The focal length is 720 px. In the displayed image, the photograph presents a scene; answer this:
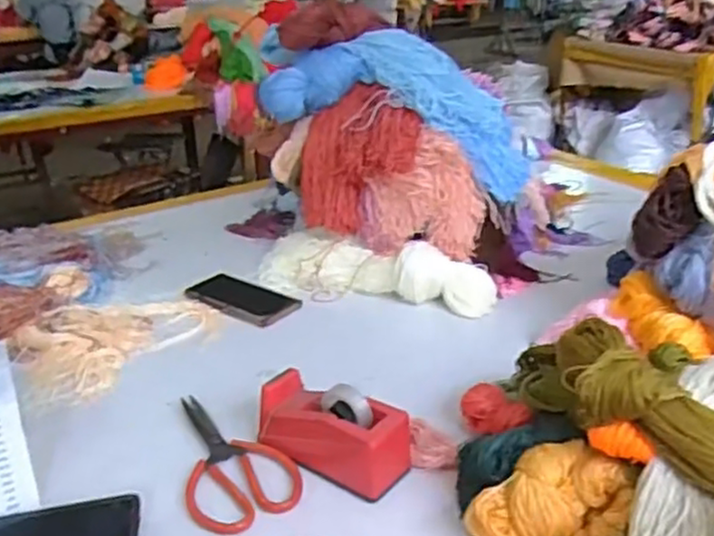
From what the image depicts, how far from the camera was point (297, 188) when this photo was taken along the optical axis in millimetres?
1090

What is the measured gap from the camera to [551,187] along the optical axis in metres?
1.260

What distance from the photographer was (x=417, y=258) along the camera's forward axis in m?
0.965

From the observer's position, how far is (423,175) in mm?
1010

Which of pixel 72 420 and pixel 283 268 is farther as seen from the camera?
pixel 283 268

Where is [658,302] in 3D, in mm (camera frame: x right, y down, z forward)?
(317, 37, 755)

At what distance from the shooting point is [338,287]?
3.292 ft

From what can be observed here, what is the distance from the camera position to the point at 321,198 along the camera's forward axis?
102.8 centimetres

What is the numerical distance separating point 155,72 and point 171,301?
1694 millimetres

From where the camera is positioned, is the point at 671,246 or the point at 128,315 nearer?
the point at 671,246

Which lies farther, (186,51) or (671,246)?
(186,51)

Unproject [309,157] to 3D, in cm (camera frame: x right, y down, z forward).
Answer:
(-6.9, -16.2, 104.7)

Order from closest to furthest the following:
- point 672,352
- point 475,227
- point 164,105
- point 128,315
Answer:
point 672,352
point 128,315
point 475,227
point 164,105

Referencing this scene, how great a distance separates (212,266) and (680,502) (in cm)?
74.9

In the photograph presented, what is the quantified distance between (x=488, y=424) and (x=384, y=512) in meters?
0.137

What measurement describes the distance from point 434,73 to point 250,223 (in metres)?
0.406

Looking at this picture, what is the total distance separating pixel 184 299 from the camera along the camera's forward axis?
99.3 centimetres

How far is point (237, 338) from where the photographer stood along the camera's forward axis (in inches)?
35.22

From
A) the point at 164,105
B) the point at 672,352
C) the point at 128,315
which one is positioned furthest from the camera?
the point at 164,105

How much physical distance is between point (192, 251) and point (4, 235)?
0.961 feet

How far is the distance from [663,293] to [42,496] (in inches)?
25.21

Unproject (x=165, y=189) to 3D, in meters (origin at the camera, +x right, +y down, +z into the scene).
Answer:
(-0.660, -0.269, 2.469)

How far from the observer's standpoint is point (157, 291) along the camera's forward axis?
39.86 inches
